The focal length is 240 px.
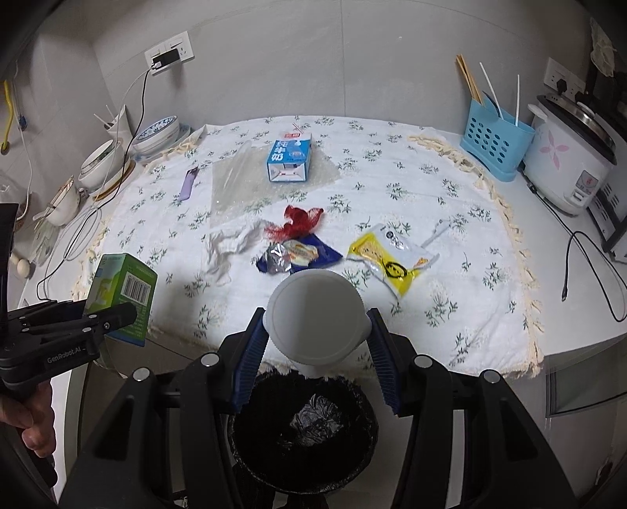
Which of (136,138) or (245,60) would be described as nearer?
(245,60)

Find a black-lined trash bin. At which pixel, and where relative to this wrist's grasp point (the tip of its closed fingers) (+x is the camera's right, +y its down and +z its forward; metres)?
(304, 431), offset (-0.040, 0.417, 0.373)

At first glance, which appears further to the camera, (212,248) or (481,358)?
(212,248)

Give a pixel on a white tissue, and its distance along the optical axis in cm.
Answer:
(231,245), 30.2 cm

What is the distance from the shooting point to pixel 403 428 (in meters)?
0.710

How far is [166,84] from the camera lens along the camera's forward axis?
1.520ft

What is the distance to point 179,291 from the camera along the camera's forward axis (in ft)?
0.964

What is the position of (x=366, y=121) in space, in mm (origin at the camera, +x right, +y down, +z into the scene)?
(116, -327, 521)

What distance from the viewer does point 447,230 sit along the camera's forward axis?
12.64 inches

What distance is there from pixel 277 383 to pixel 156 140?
0.656 m

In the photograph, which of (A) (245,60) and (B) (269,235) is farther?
(A) (245,60)

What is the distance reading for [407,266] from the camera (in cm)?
28.9

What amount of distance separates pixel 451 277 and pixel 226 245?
0.975 ft

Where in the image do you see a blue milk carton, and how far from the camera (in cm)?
(289, 161), 36.0 cm

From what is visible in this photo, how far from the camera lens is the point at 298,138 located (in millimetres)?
404

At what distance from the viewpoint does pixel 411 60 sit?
1.232 ft

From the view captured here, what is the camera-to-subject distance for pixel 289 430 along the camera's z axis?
1.654 feet

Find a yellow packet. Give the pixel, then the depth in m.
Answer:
(392,260), 0.292 m

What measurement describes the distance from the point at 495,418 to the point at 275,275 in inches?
10.93

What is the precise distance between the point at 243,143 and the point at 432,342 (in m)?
0.544

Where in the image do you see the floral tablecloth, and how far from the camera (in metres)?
(431, 188), 0.373 metres

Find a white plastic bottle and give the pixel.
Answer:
(318, 317)

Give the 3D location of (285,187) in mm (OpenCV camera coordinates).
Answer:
(-57, -114, 391)
